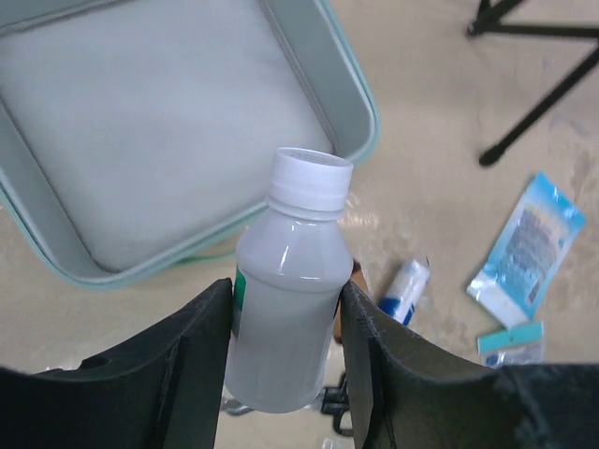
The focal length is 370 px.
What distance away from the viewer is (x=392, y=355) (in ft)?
0.24

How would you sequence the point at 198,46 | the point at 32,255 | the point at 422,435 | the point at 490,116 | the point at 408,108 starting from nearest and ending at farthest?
1. the point at 422,435
2. the point at 32,255
3. the point at 198,46
4. the point at 408,108
5. the point at 490,116

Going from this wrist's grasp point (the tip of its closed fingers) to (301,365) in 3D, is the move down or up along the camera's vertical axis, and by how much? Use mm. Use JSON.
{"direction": "down", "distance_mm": 27}

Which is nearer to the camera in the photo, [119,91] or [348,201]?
[119,91]

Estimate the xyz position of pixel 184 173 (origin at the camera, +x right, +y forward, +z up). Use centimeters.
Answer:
(-10.3, 31.1, 4.6)

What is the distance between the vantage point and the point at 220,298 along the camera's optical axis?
4.74 inches

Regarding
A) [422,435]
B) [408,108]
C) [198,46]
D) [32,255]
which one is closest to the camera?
[422,435]

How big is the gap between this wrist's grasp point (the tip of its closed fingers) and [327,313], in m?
0.02

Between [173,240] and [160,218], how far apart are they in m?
0.02

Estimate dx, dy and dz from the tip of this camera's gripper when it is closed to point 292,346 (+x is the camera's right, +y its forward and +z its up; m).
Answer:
(0.003, -0.017, -0.018)

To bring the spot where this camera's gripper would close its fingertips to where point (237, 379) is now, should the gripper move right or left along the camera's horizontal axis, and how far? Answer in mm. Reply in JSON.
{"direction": "left", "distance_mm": 18}

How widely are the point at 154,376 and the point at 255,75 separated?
31.7cm

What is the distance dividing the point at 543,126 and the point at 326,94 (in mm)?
295

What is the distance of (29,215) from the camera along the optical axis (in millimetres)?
209

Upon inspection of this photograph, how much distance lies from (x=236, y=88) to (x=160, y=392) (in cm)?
30.6

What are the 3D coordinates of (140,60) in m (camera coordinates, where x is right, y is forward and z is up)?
(-0.140, 0.306, 0.142)

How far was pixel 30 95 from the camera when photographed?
0.28m

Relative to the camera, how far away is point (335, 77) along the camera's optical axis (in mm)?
303

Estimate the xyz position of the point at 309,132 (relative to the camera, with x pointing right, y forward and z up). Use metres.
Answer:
(0.004, 0.346, 0.090)

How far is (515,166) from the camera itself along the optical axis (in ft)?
1.39

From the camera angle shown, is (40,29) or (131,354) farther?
(40,29)

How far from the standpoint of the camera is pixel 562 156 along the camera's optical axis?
0.45 metres

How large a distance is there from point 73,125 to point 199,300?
0.25 m

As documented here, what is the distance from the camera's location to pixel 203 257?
0.32 metres

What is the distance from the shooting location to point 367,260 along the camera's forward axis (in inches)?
14.28

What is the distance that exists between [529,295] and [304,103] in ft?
1.05

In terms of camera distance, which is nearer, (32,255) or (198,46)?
(32,255)
